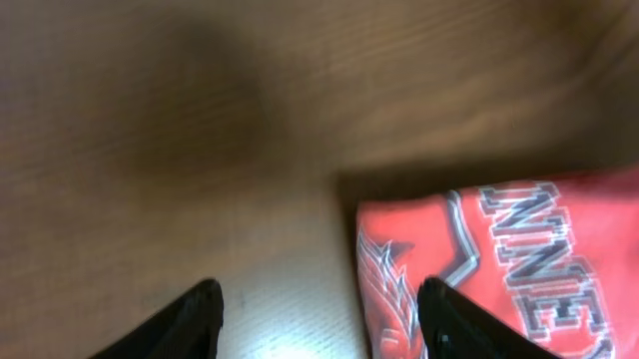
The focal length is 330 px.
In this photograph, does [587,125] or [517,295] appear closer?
[517,295]

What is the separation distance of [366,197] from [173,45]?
0.482ft

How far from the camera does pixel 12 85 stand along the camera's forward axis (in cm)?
16.9

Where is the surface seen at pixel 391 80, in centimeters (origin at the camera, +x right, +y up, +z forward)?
(4.6, 6.6, 21.4)

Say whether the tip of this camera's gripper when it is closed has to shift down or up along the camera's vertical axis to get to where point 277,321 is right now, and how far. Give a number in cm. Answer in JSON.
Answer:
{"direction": "down", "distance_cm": 4.7}

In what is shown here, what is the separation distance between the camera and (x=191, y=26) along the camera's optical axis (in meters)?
0.191

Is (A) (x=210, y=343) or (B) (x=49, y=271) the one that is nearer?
(A) (x=210, y=343)

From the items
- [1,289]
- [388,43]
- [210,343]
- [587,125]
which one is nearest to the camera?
[210,343]

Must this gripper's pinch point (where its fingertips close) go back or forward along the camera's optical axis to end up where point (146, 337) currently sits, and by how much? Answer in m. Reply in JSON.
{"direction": "back", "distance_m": 0.035}

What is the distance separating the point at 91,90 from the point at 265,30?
0.104m

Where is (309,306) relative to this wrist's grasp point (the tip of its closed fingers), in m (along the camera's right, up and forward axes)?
(-0.007, -0.041, 0.095)

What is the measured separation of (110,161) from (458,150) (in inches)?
8.40

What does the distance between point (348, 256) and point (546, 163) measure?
0.162 m

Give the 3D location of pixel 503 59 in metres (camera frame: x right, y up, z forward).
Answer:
(0.132, 0.088, 0.234)

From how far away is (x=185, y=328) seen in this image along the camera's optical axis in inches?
2.76

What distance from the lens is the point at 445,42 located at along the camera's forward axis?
22.6 centimetres

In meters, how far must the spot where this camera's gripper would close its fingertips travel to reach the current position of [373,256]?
0.076

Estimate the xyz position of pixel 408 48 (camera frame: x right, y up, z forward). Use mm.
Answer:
(59, 90, 219)

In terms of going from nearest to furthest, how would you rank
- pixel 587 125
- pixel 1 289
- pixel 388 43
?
pixel 1 289
pixel 388 43
pixel 587 125

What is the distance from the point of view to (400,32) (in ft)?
0.719

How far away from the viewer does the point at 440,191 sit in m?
0.214

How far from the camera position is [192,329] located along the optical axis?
0.241ft

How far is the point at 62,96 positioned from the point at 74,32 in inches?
1.45

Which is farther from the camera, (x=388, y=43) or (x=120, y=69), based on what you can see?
(x=388, y=43)

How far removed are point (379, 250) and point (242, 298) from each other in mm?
83

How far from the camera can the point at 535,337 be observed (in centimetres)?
16.5

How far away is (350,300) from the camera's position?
195mm
